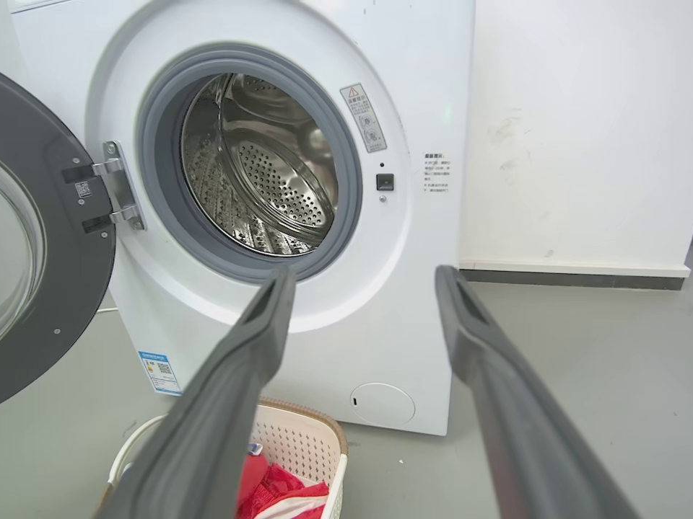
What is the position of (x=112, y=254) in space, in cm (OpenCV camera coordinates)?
(-36.7, -0.9, 56.6)

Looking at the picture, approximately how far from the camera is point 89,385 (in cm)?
88.0

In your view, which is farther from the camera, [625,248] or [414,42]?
[625,248]

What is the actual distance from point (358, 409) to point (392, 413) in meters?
0.062

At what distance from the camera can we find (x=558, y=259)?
1.022 metres

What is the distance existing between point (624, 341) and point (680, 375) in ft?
0.428

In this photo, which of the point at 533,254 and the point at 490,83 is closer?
the point at 490,83

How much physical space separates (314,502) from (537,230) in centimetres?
88.1

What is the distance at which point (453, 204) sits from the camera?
1.410 feet

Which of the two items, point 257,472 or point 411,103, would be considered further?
point 257,472

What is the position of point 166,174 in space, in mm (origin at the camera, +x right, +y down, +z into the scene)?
(-283, -135, 568)

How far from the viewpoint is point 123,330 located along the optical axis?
1.078 m

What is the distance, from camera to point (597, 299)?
980 millimetres

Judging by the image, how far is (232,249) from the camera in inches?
24.64

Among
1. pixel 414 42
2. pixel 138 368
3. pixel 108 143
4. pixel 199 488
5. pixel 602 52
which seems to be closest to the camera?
pixel 199 488

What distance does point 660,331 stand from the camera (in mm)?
839

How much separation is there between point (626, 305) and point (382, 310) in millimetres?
831

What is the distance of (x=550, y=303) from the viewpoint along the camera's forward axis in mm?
991

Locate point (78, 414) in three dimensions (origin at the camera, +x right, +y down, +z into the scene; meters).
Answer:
(-0.597, 0.346, 0.799)

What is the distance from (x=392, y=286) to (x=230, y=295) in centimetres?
28.4

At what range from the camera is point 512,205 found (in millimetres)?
989

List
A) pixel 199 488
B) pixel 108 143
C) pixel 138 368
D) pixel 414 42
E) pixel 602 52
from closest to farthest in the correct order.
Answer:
pixel 199 488 < pixel 414 42 < pixel 108 143 < pixel 602 52 < pixel 138 368

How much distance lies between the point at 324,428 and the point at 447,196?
38.6 centimetres
